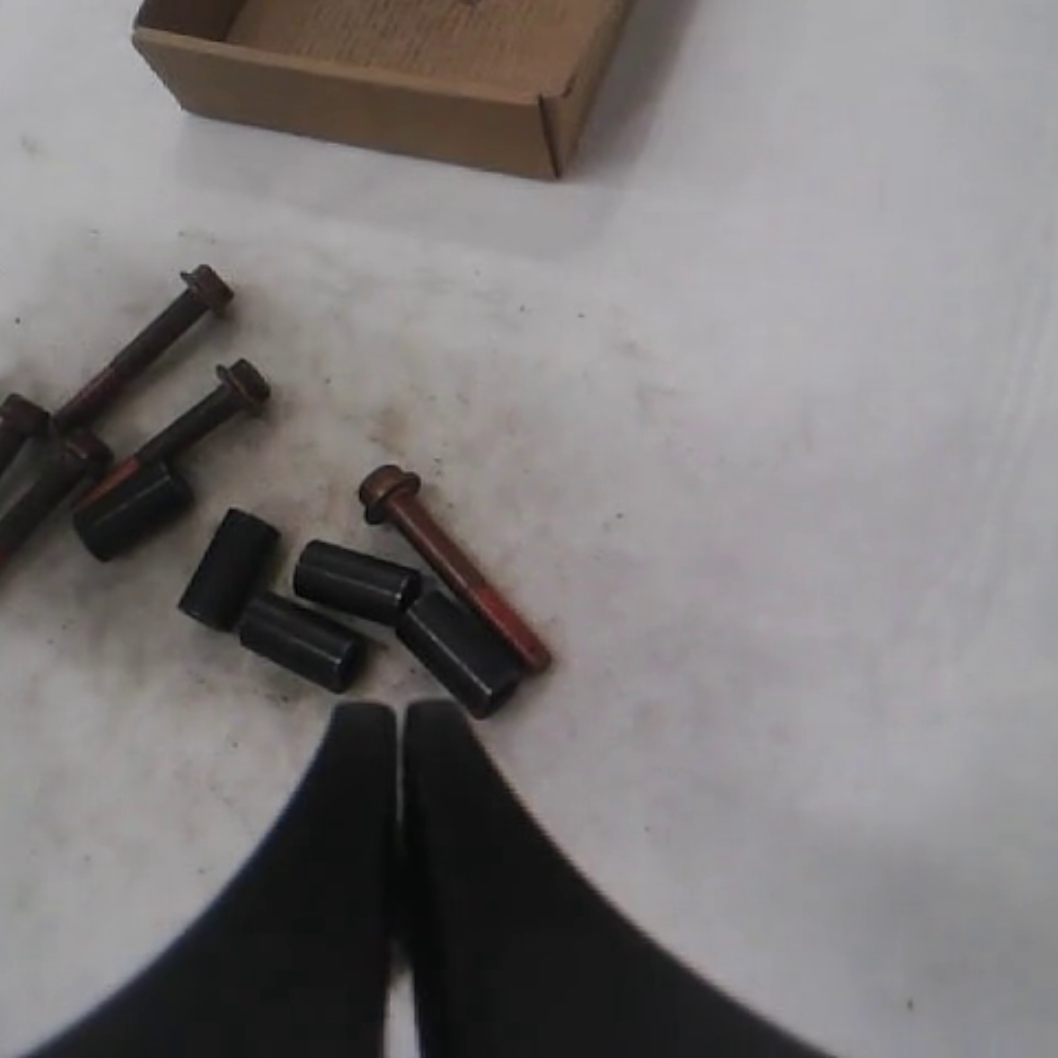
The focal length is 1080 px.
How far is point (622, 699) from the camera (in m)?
0.291
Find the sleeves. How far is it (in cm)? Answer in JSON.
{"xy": [298, 607], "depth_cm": 31.3}
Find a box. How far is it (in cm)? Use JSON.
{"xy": [353, 100], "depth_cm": 35.5}
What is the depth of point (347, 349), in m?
0.352
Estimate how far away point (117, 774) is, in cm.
31.8
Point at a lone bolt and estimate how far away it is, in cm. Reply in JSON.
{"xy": [452, 560], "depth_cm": 30.6}
